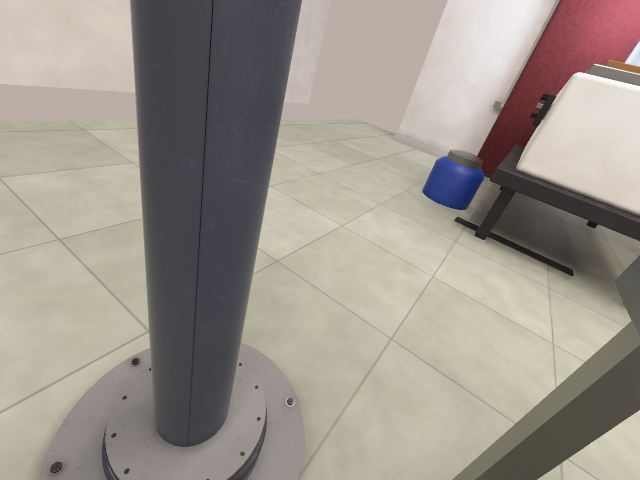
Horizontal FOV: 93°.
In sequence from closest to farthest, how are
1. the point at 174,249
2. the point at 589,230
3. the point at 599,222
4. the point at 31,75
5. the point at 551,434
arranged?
the point at 174,249
the point at 551,434
the point at 599,222
the point at 31,75
the point at 589,230

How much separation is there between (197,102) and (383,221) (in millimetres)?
1889

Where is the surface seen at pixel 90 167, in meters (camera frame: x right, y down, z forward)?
(-1.277, -0.404, 1.683)

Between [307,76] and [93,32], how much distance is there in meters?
3.291

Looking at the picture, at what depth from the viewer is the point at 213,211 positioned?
1.079ft

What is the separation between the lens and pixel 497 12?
365.3 cm

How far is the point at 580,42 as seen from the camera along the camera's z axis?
10.481ft

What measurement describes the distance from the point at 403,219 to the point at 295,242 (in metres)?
0.974

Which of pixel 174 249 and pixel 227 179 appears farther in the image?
pixel 174 249

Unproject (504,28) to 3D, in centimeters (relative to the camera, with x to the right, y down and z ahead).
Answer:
(223.5, -256.2, 366.3)

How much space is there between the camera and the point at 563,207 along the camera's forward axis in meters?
1.845

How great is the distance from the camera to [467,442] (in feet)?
2.954

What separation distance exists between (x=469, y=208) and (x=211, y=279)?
9.474 feet

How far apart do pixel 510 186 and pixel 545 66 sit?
2518 millimetres

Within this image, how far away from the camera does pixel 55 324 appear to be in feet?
2.895

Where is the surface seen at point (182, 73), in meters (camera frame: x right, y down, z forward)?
(-0.116, -0.141, 0.255)

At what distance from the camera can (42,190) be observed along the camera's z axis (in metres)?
1.399

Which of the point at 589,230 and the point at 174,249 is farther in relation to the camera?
the point at 589,230

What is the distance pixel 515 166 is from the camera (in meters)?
2.189

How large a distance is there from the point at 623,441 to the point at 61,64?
431.5 cm

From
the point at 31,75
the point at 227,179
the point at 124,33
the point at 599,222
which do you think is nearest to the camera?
the point at 227,179

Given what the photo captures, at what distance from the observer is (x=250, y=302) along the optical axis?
1147 mm

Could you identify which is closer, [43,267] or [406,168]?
[43,267]
